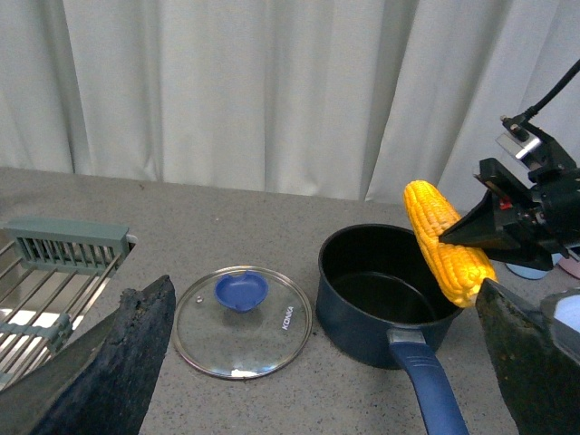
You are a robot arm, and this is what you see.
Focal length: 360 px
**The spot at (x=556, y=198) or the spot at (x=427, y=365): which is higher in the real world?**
The spot at (x=556, y=198) is higher.

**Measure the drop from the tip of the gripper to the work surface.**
The tips are 28.5 centimeters up.

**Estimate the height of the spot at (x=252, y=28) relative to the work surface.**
Its height is 29.2 centimeters.

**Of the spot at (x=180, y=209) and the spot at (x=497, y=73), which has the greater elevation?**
It's the spot at (x=497, y=73).

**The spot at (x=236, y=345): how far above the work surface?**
It's 0.0 centimeters up.

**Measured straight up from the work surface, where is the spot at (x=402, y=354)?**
Its height is 8.6 centimeters.

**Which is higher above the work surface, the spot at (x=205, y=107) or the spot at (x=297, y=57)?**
The spot at (x=297, y=57) is higher.

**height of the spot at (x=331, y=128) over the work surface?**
It's 14.5 centimeters up.

